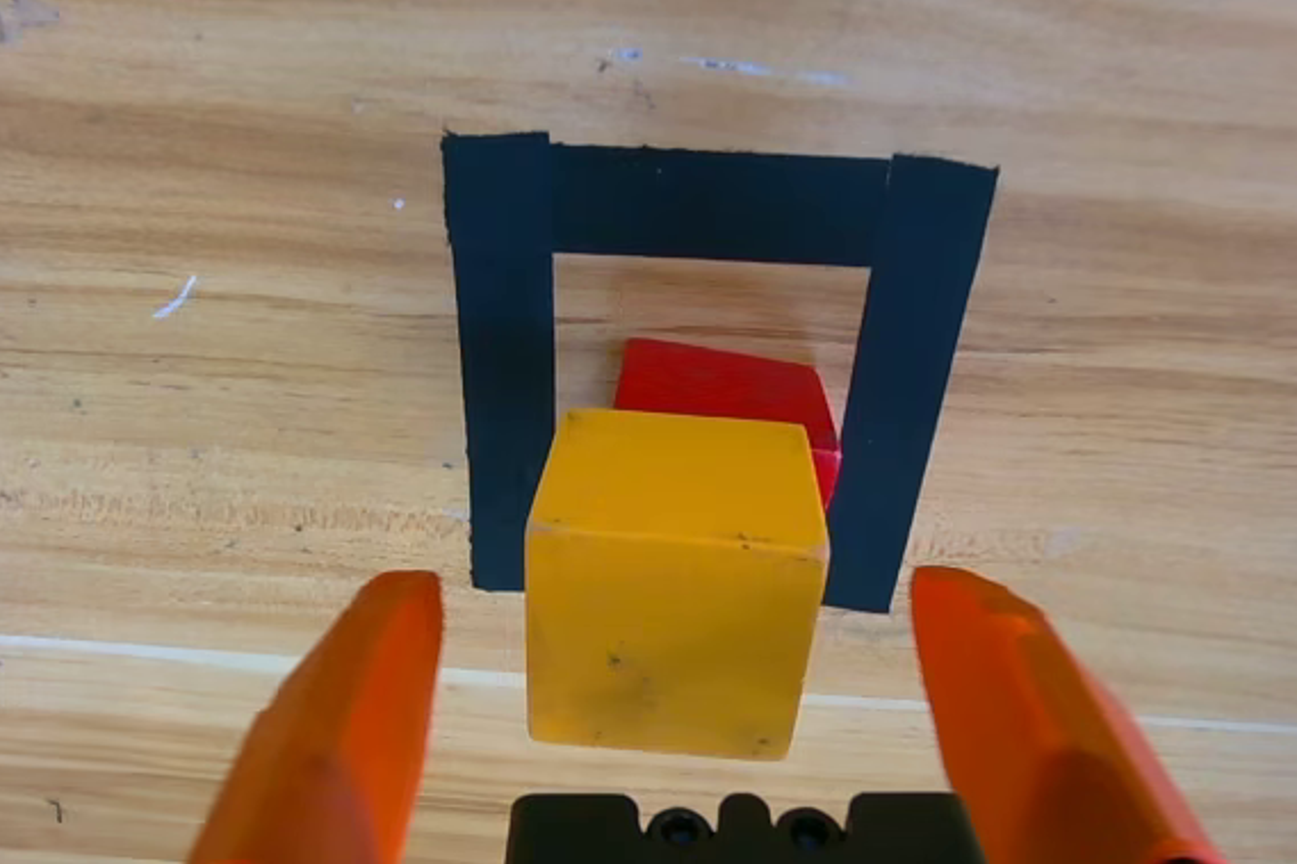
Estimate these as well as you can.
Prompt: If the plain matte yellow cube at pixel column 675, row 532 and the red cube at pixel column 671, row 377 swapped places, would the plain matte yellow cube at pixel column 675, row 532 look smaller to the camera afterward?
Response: yes

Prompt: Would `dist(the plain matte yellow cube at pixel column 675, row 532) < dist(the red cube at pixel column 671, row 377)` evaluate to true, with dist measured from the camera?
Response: yes

